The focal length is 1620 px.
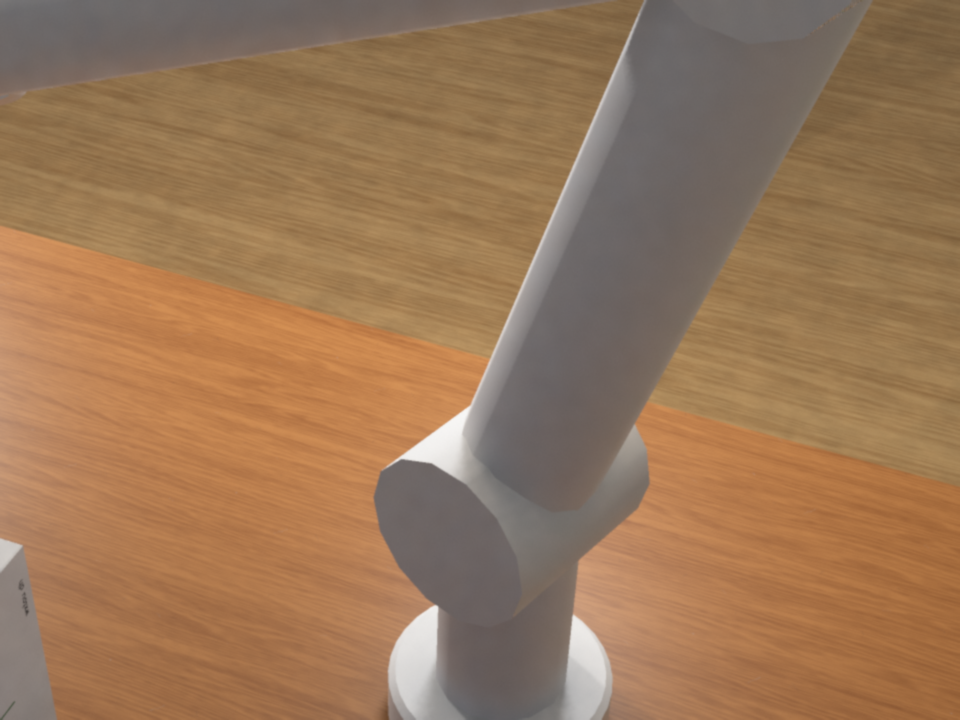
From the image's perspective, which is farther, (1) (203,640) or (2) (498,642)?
(1) (203,640)

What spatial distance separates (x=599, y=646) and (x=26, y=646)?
32.0cm

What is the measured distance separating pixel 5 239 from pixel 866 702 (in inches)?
29.69

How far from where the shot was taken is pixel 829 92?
331.3 cm

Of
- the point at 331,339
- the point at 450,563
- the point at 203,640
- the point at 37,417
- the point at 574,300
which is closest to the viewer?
the point at 574,300

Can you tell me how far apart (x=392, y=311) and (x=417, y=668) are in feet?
5.847

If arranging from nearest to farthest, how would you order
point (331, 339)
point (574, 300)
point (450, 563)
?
point (574, 300), point (450, 563), point (331, 339)

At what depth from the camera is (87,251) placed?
1.280 metres

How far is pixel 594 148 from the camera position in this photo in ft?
2.101

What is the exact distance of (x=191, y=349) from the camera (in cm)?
118.9

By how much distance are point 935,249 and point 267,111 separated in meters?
1.293

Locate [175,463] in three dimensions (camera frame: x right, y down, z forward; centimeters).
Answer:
(-20.5, 7.0, 109.2)

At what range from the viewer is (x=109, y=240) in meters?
2.805

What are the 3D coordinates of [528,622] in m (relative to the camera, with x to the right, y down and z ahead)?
(0.025, 0.136, 0.841)

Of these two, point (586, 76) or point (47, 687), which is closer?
point (47, 687)

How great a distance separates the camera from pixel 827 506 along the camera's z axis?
3.552 ft

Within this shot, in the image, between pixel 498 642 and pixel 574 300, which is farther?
pixel 498 642

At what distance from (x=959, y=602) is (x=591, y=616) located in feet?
0.768

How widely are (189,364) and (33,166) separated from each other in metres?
1.940

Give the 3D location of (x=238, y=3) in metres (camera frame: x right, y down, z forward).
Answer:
(-0.095, -0.141, 0.639)

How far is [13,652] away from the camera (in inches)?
31.85

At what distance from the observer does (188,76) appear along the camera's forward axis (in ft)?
10.712

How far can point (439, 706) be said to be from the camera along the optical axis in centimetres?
89.4
